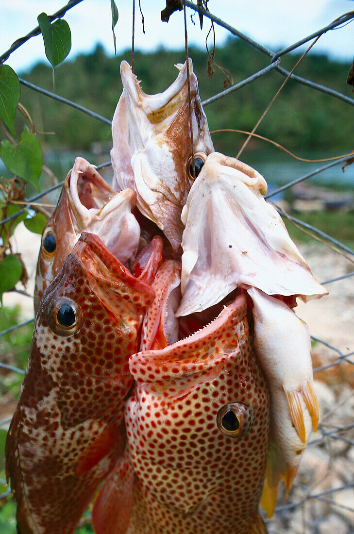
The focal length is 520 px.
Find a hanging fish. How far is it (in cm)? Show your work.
Position in the image: (269, 283)
Edge pixels: (213, 155), (288, 489)
Apparent size = sqrt((288 - 213)**2 + (489 - 155)**2) = 342 px
Real size ~ 21.0 cm
Depth = focal length * real size / apparent size = 520 * 21.0 / 342 = 31.9 cm
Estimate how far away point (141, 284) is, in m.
0.325
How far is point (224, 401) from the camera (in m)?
0.321
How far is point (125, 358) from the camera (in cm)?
33.2
